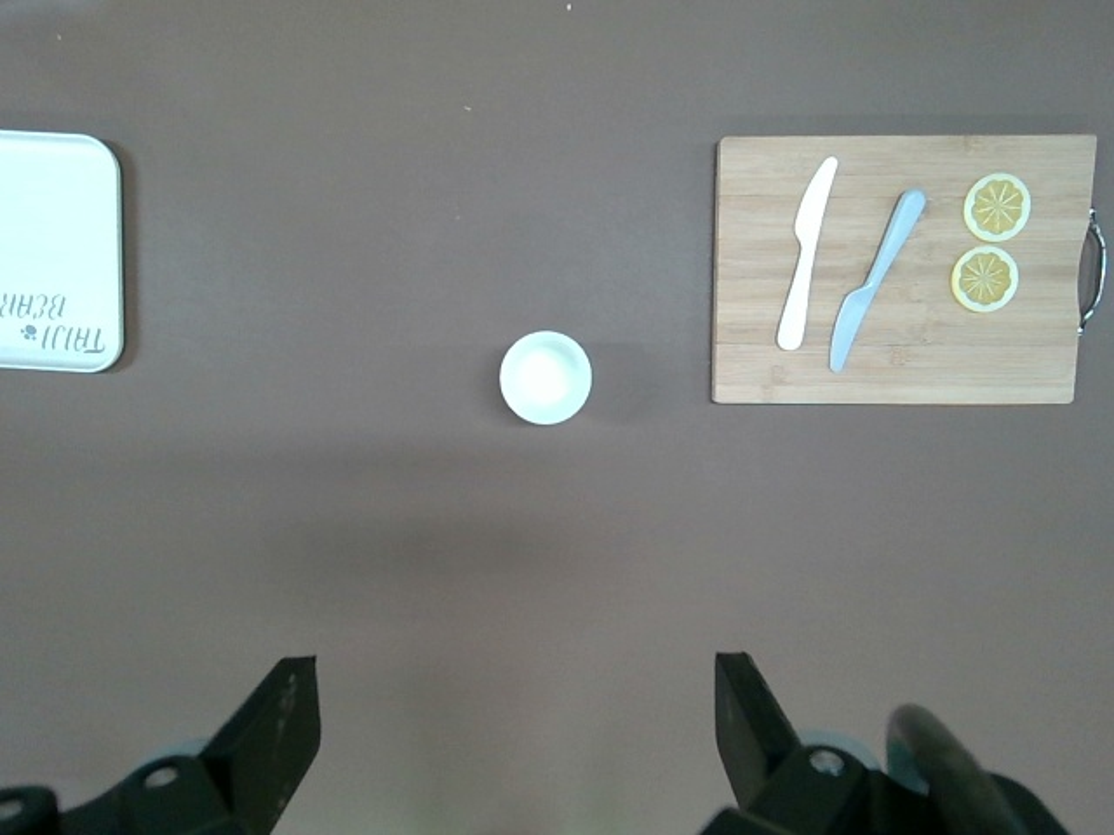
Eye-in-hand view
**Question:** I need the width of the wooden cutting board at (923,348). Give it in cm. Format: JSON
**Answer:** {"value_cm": 33}

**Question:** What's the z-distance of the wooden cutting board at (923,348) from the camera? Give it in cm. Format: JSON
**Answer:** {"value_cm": 61}

